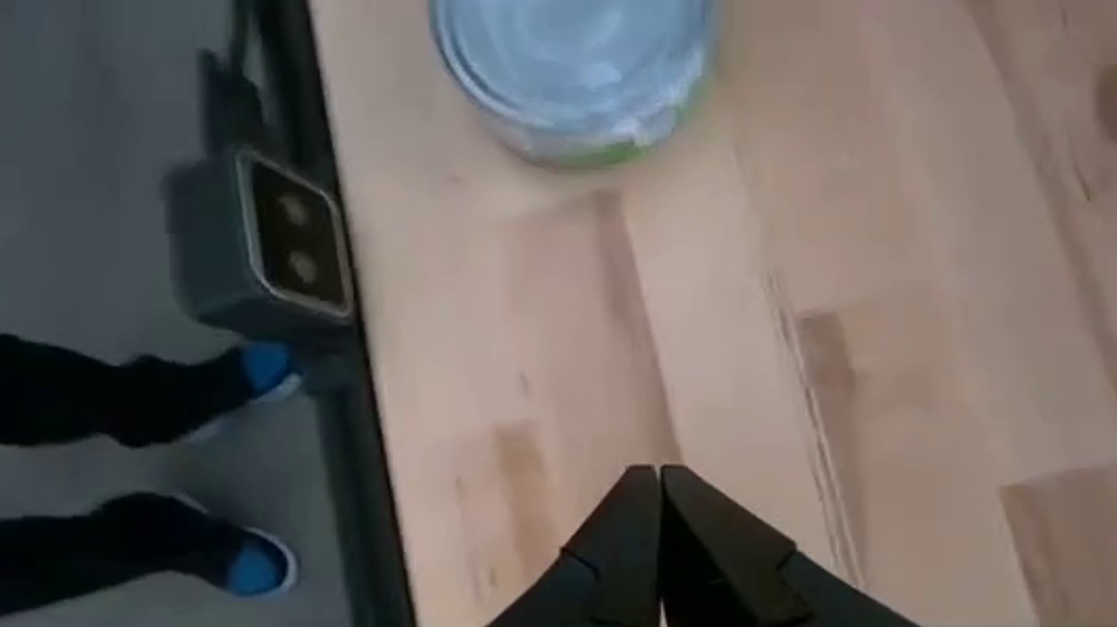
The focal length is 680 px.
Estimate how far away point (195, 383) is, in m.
1.046
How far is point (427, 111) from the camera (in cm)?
23.7
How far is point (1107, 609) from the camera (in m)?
0.190
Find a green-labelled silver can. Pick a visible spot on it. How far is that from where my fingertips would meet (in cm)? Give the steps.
Where the fingertips would meet: at (666, 494), depth: about 10.9 cm
Green-labelled silver can: at (580, 72), depth: about 19.7 cm
Forward = object depth - fingertip depth = 19.7 - 10.9 = 8.8 cm
Right of the fingertips: about -1.7 cm
Down from the fingertips: about -10.8 cm
Distance = sqrt(forward^2 + right^2 + down^2) = sqrt(8.8^2 + (-1.7)^2 + (-10.8)^2) = 14.0 cm
